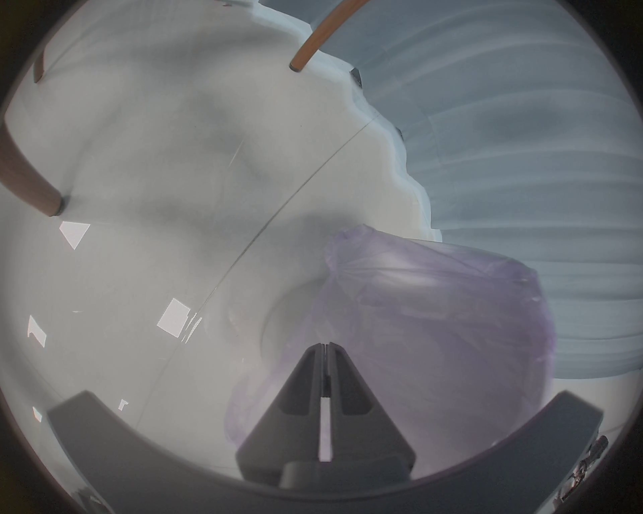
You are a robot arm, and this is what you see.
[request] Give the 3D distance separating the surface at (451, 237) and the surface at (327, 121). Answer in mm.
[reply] about 571 mm
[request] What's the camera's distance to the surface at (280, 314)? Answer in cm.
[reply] about 22 cm
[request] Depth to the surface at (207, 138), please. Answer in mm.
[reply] about 152 mm
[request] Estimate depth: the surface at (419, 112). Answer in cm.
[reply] about 30 cm
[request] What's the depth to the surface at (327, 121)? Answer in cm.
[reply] about 27 cm
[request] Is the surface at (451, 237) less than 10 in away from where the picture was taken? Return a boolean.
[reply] false
